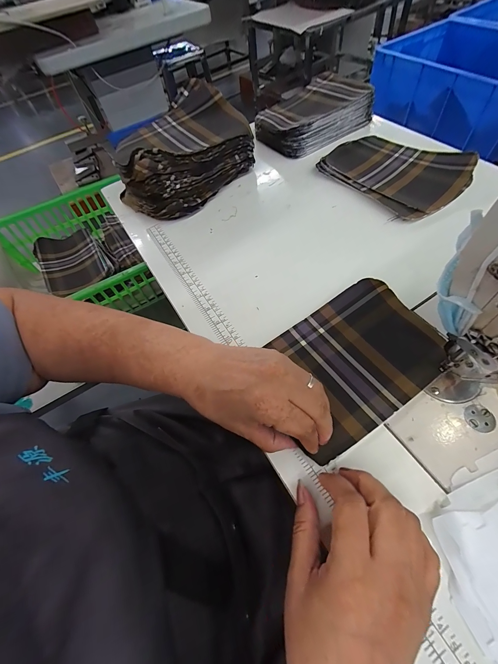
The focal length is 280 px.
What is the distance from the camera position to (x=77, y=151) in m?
2.004

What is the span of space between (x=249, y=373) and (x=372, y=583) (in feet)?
0.466

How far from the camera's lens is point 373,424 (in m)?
0.258

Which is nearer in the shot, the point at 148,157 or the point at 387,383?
the point at 387,383

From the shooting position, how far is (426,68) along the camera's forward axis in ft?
2.786

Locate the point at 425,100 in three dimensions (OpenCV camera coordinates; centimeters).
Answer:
(56.2, -73.5, 88.5)

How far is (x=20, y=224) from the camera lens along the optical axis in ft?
2.288

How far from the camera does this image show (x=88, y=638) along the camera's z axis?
0.147m

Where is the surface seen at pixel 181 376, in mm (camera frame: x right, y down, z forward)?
(-56, 37, 231)

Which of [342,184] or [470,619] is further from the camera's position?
[342,184]

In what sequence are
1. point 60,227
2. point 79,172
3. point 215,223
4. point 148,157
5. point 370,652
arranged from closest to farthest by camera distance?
point 370,652 → point 148,157 → point 215,223 → point 60,227 → point 79,172

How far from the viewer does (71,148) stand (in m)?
2.062

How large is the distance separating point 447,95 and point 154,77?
140.0 cm

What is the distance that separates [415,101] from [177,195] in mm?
982

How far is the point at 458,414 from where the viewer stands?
0.847ft

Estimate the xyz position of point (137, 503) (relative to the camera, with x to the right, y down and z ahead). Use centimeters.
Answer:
(-10.1, 15.5, 25.2)

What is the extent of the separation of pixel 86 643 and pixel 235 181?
55.1cm

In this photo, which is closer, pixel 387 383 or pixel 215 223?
pixel 387 383

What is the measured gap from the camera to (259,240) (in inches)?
16.04

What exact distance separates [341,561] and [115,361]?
0.221m

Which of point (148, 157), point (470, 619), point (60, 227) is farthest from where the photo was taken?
point (60, 227)

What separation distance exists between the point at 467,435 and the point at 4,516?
346 mm

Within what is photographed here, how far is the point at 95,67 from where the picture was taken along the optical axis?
120.3cm
